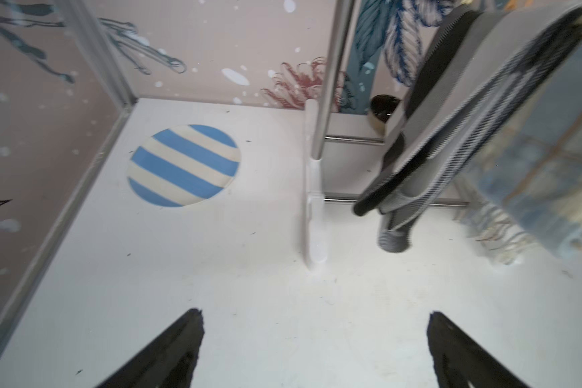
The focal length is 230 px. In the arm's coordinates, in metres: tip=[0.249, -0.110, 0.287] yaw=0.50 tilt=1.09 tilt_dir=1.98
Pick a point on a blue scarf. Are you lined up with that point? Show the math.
Blue scarf: at (563, 153)
Going straight down, the gripper lands at: (287, 349)
Gap right in the picture ≈ 0.303 m
Gap up in the picture ≈ 0.174 m
Picture right, in the arm's axes = (cos(yaw), sin(yaw)) = (cos(0.50), sin(0.50)) = (0.878, 0.479)
Picture up, in the arm's axes = (-sin(yaw), cos(yaw)) = (-0.479, 0.878)
Move = gap right × picture right + gap up × picture up = 0.303 × (0.878, 0.479) + 0.174 × (-0.479, 0.878) = (0.183, 0.298) m
Goal = tip + move = (0.249, -0.110) + (0.183, 0.298) = (0.432, 0.188) m
Length of the move = √(0.183² + 0.298²) = 0.350 m
Lined up (within 0.02 m)? 0.350 ≥ 0.02, so no
